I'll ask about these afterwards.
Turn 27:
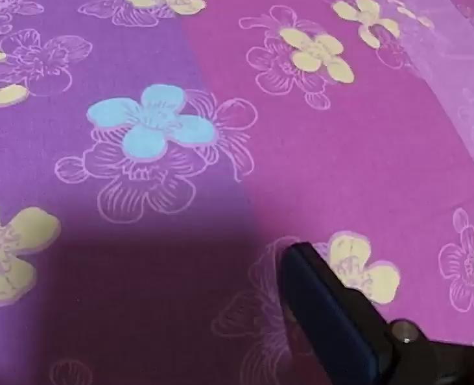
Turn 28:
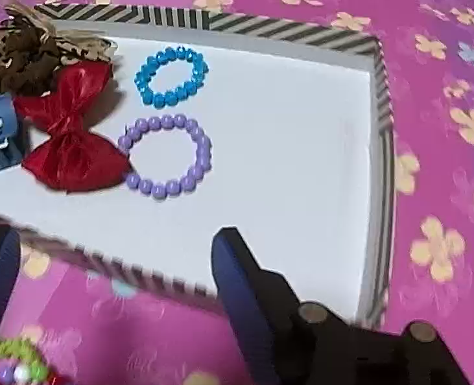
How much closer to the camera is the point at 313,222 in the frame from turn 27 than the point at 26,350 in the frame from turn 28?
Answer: 3 cm
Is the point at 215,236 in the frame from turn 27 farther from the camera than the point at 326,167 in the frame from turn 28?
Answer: nope
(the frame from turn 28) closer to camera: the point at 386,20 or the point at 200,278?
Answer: the point at 200,278
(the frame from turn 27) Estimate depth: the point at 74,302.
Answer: 11 cm
